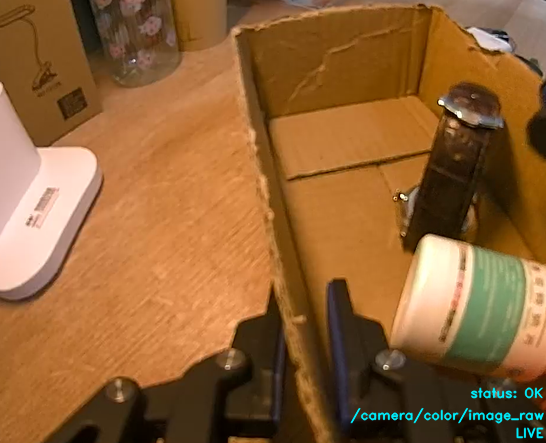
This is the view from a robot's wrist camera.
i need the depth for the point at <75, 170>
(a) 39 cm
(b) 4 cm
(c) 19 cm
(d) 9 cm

c

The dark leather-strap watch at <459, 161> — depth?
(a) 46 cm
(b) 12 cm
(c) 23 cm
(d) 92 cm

b

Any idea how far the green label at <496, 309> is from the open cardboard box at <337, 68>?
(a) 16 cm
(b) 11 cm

a

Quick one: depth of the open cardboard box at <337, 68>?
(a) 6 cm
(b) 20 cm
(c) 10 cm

b

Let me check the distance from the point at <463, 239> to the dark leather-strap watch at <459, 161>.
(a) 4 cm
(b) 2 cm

a

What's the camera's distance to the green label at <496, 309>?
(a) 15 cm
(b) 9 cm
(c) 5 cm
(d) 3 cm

b

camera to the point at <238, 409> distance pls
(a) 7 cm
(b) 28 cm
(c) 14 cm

a

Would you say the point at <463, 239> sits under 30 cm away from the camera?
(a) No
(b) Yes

b

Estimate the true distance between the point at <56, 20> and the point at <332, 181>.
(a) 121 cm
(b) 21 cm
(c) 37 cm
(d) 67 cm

b

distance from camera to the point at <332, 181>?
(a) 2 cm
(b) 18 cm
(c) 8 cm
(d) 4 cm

b

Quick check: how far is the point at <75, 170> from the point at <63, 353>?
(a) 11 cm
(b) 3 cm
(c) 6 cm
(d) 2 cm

a

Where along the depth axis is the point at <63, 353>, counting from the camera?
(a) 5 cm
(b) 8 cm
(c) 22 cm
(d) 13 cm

d

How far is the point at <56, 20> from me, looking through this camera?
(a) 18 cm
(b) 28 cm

a

